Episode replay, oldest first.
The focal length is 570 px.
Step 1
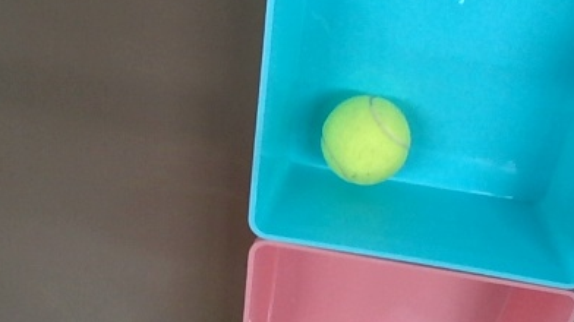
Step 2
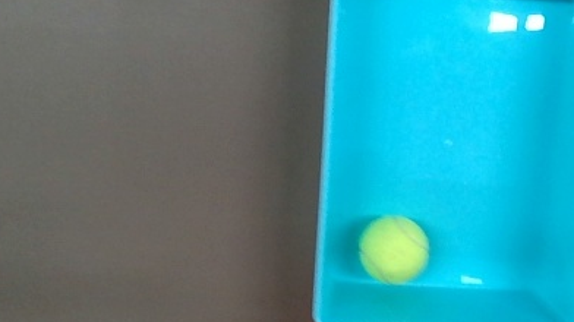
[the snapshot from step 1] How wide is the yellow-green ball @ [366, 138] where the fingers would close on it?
2.5 inches
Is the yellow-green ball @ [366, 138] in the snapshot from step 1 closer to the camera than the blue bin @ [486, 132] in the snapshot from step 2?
yes
